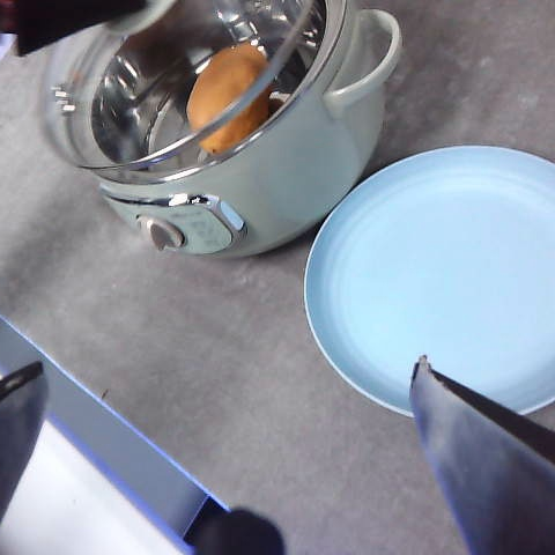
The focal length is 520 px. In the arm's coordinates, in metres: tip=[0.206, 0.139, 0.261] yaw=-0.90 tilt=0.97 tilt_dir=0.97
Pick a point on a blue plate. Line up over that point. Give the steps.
Blue plate: at (454, 257)
Spot straight below the gripper: (383, 506)
Error right in the picture ≈ 0.077 m
Error up in the picture ≈ 0.160 m
Picture right, in the arm's axes = (cos(yaw), sin(yaw)) = (cos(-0.90), sin(-0.90)) = (0.622, -0.783)
Picture up, in the arm's axes = (-sin(yaw), cos(yaw)) = (0.783, 0.622)
Move = error right × picture right + error up × picture up = 0.077 × (0.622, -0.783) + 0.160 × (0.783, 0.622) = (0.173, 0.039) m
Goal = tip + move = (0.206, 0.139) + (0.173, 0.039) = (0.379, 0.178) m
Distance to move = √(0.173² + 0.039²) = 0.177 m
Lined up before moving (within 0.02 m)? 0.177 ≥ 0.02, so no
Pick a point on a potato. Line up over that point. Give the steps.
Potato: at (236, 66)
Spot straight below the gripper: (383, 506)
Error right in the picture ≈ -0.052 m
Error up in the picture ≈ 0.312 m
Picture right, in the arm's axes = (cos(yaw), sin(yaw)) = (cos(-0.90), sin(-0.90)) = (0.622, -0.783)
Picture up, in the arm's axes = (-sin(yaw), cos(yaw)) = (0.783, 0.622)
Move = error right × picture right + error up × picture up = -0.052 × (0.622, -0.783) + 0.312 × (0.783, 0.622) = (0.212, 0.235) m
Goal = tip + move = (0.206, 0.139) + (0.212, 0.235) = (0.418, 0.374) m
Distance to move = √(0.212² + 0.235²) = 0.316 m
Lined up before moving (within 0.02 m)? 0.316 ≥ 0.02, so no
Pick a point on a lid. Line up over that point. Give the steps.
Lid: at (118, 87)
Spot straight below the gripper: (383, 506)
Error right in the picture ≈ -0.163 m
Error up in the picture ≈ 0.334 m
Picture right, in the arm's axes = (cos(yaw), sin(yaw)) = (cos(-0.90), sin(-0.90)) = (0.622, -0.783)
Picture up, in the arm's axes = (-sin(yaw), cos(yaw)) = (0.783, 0.622)
Move = error right × picture right + error up × picture up = -0.163 × (0.622, -0.783) + 0.334 × (0.783, 0.622) = (0.160, 0.335) m
Goal = tip + move = (0.206, 0.139) + (0.160, 0.335) = (0.366, 0.474) m
Distance to move = √(0.160² + 0.335²) = 0.371 m
Lined up before moving (within 0.02 m)? 0.371 ≥ 0.02, so no
